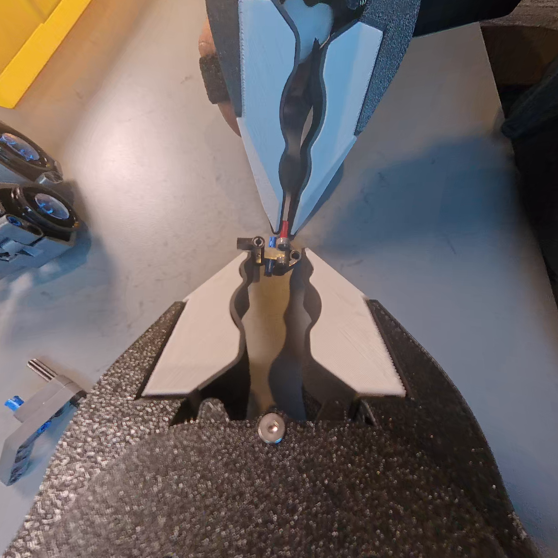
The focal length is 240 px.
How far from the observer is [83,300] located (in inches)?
5.72

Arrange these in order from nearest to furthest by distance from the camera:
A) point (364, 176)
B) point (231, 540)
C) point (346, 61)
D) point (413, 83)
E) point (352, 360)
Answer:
point (231, 540) < point (352, 360) < point (346, 61) < point (364, 176) < point (413, 83)

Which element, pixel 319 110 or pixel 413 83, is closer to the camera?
pixel 319 110

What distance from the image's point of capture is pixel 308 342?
0.078 metres

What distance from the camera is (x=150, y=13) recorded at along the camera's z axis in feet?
0.675

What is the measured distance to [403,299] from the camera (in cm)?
15.1

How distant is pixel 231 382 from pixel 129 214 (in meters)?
0.146

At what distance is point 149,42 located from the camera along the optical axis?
19.8 centimetres

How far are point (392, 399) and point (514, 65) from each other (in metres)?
0.441

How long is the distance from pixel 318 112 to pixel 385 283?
107 millimetres

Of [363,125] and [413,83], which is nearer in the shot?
[363,125]

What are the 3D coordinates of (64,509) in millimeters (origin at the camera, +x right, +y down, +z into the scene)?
(-40, 43, 44)

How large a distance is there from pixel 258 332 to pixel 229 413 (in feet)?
0.154

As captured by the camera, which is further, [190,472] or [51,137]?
[51,137]

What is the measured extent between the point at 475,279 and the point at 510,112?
0.137m

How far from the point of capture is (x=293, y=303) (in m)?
0.149

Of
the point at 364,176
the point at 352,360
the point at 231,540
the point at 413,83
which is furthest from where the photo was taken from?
the point at 413,83

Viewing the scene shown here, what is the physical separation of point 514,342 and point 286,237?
15.4 cm

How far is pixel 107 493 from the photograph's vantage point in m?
0.043

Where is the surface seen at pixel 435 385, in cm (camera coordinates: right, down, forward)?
(4.3, 2.9, 6.5)

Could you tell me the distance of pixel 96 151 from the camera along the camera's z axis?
6.74 inches

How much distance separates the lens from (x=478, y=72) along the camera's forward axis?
0.652 ft

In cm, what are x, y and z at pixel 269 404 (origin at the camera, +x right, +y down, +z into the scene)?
(-0.6, 7.1, 13.4)
